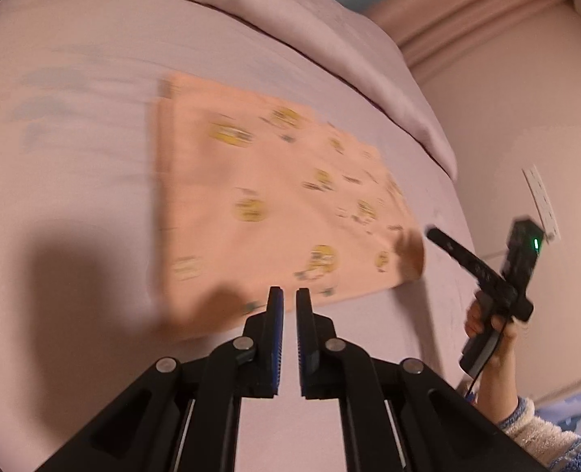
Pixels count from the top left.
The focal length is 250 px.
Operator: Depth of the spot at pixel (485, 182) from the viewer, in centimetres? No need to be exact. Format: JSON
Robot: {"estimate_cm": 101}
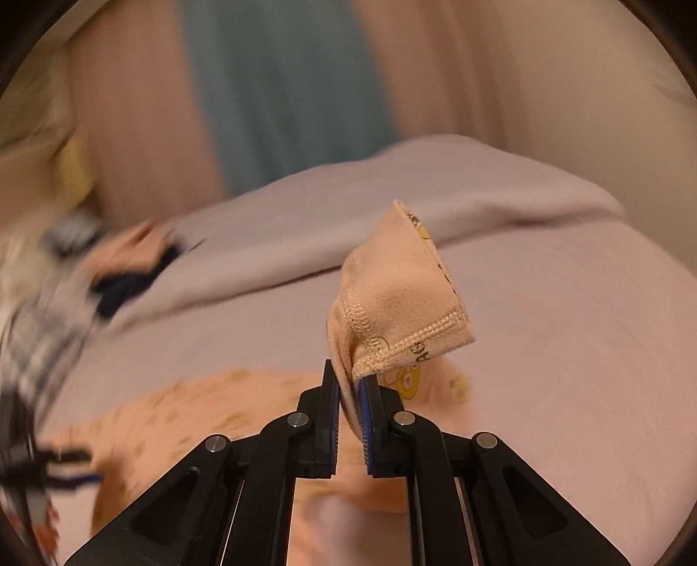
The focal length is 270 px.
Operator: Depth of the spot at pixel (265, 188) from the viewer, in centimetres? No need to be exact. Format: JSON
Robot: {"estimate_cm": 91}
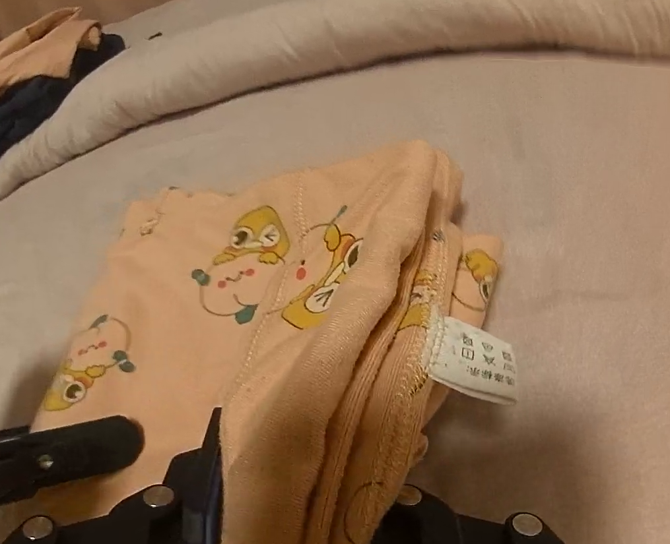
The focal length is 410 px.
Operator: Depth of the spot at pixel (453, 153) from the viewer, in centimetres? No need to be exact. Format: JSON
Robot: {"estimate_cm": 21}
